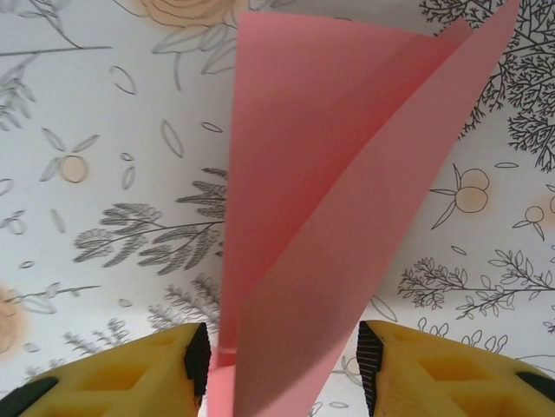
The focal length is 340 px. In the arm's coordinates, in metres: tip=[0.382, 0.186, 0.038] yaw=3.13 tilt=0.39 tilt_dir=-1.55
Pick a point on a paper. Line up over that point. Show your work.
Paper: at (340, 125)
Where the gripper would land: (284, 318)
Error right in the image ≈ 0.020 m
Error up in the image ≈ 0.061 m
Image right, in the arm's axes = (cos(yaw), sin(yaw)) = (cos(3.13), sin(3.13)) = (-1.000, 0.012)
Image up, in the arm's axes = (-sin(yaw), cos(yaw)) = (-0.012, -1.000)
Move = error right × image right + error up × image up = 0.020 × (-1.000, 0.012) + 0.061 × (-0.012, -1.000) = (-0.021, -0.061) m
Goal = tip + move = (0.382, 0.186) + (-0.021, -0.061) = (0.361, 0.125) m
Distance to move = √((-0.021)² + (-0.061)²) = 0.065 m
Lined up to begin with (within 0.02 m)? 0.065 ≥ 0.02, so no
